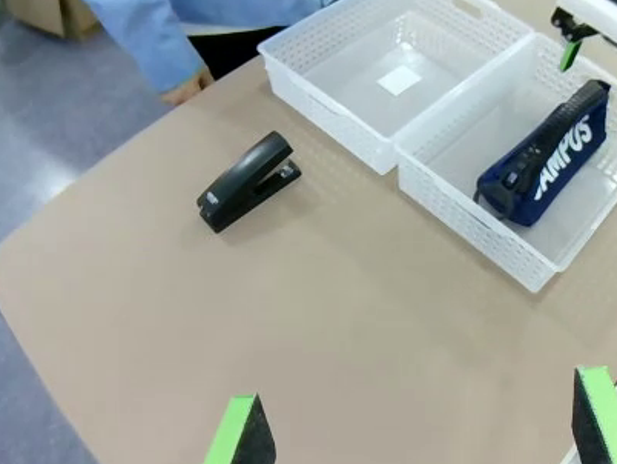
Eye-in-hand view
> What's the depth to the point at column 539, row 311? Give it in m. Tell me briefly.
The z-distance from the camera to the point at column 539, row 311 is 0.530 meters.
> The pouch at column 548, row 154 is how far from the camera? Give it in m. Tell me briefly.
From the viewpoint of this photo, the pouch at column 548, row 154 is 0.531 meters away.
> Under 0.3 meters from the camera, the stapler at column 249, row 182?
no
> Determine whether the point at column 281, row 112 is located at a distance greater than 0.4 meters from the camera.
yes
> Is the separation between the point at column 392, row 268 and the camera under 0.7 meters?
yes
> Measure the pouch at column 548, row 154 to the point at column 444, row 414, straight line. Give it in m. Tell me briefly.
Straight-line distance, the pouch at column 548, row 154 to the point at column 444, row 414: 0.281 meters.
